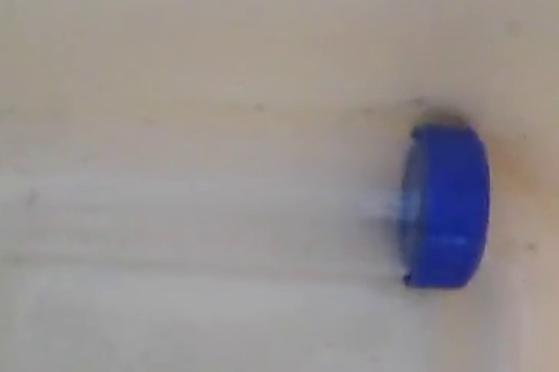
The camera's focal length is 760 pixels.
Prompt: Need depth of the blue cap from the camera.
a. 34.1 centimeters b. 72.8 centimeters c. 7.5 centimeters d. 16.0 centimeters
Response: d

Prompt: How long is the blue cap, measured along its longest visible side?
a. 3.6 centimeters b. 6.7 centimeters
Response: a

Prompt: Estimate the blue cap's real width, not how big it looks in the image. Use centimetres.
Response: 2.0 centimeters

